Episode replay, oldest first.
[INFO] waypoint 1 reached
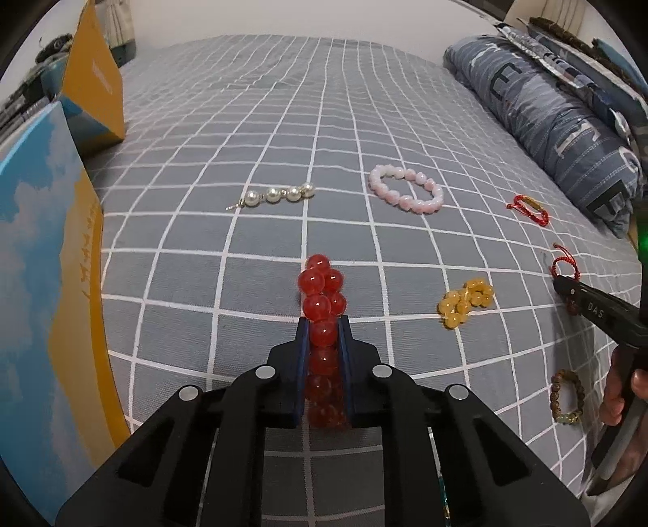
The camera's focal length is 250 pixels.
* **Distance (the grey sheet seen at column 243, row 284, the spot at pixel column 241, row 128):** 22.4 cm
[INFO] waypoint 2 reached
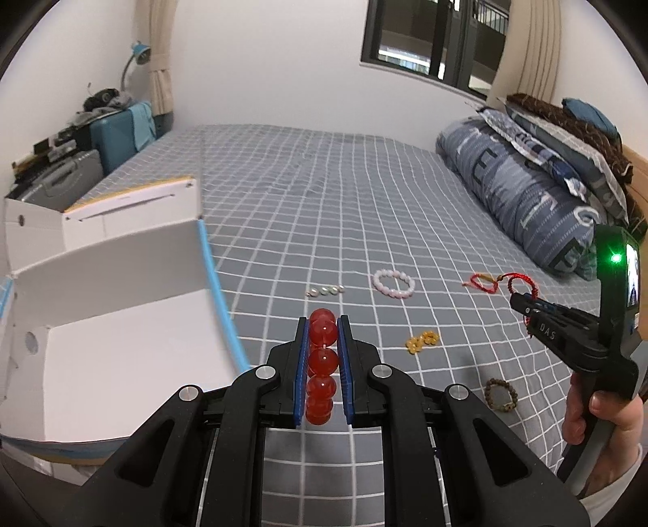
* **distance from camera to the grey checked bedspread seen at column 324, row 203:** 62.5 cm
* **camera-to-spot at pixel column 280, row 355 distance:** 8.8 cm
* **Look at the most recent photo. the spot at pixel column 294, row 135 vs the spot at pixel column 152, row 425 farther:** The spot at pixel column 294, row 135
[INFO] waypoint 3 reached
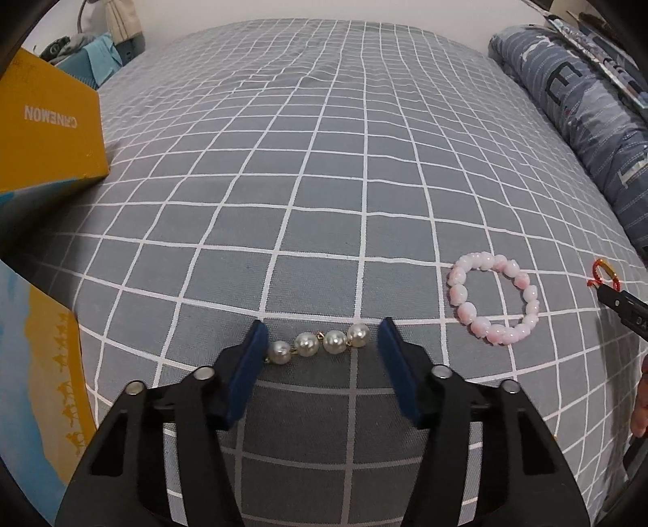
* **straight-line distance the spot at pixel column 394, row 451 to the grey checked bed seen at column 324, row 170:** 19.0 cm
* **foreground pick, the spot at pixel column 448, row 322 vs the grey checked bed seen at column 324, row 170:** The spot at pixel column 448, row 322
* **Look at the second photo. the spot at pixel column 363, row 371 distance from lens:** 7.7 cm
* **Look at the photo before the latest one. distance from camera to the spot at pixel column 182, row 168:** 72.9 cm
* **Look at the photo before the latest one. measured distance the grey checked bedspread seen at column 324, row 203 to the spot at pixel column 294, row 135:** 58.3 cm
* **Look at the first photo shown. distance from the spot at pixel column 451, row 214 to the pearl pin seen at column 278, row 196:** 15.6 cm
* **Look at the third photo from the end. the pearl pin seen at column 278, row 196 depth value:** 18.0 cm
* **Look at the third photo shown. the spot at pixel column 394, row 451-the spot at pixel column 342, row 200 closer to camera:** The spot at pixel column 394, row 451
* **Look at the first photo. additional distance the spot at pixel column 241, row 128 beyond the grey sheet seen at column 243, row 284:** 12.2 cm
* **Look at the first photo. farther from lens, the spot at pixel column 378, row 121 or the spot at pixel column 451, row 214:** The spot at pixel column 378, row 121
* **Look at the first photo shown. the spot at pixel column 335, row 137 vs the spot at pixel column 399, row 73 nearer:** The spot at pixel column 335, row 137
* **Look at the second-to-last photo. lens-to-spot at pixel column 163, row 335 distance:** 26.9 cm
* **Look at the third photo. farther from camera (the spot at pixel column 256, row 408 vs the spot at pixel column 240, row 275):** The spot at pixel column 240, row 275
